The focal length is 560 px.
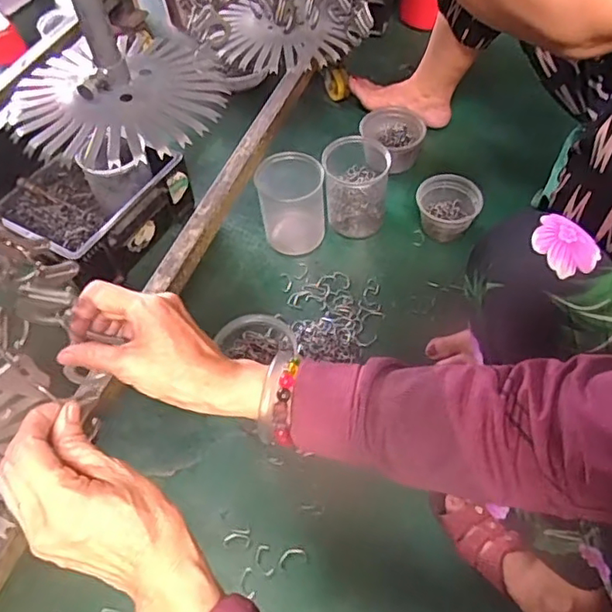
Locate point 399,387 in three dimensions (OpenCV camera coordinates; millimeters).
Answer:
(62, 53, 373)

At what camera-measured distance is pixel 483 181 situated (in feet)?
3.43

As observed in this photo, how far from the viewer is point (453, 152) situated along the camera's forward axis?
107.8cm

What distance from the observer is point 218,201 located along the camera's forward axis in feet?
2.55

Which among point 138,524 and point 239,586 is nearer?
point 138,524

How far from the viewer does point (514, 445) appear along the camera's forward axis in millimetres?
349

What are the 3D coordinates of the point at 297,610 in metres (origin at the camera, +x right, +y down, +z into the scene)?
(-0.008, 0.333, 0.652)

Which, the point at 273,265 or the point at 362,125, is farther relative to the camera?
the point at 362,125

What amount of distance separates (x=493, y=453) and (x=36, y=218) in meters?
0.86

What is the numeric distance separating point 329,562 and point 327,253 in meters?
0.46

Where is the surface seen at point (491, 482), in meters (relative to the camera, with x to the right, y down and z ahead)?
(0.117, 0.110, 0.358)

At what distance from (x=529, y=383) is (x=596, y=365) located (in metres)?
0.04

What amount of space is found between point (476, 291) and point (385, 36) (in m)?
0.95

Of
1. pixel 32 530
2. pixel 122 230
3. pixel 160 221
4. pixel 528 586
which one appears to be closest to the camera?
pixel 32 530

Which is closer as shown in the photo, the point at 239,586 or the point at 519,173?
the point at 239,586

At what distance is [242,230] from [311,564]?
20.68 inches

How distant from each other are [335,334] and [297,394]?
1.474 ft

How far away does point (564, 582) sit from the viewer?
1.767 feet

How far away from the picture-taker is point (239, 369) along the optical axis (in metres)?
0.40

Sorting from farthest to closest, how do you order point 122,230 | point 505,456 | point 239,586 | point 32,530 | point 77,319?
point 122,230
point 239,586
point 77,319
point 505,456
point 32,530

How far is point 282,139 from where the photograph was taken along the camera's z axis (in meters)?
1.06

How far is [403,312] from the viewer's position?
85.7 cm

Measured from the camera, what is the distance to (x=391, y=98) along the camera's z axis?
3.571 feet
